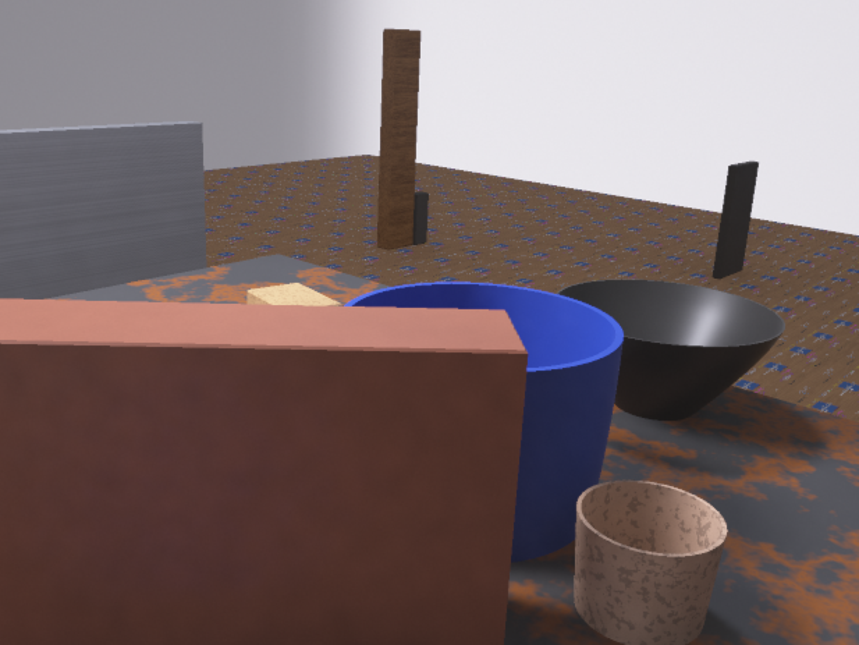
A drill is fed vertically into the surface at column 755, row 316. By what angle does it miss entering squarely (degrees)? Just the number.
65

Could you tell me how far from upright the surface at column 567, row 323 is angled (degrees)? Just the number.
1

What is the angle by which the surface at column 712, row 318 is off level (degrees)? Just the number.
59

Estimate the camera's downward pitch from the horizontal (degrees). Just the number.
18

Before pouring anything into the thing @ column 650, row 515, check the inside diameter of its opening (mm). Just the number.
47

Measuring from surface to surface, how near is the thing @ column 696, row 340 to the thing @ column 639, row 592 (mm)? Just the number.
109

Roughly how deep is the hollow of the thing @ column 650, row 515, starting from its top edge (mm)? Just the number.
31

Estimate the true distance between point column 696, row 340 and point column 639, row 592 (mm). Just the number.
255

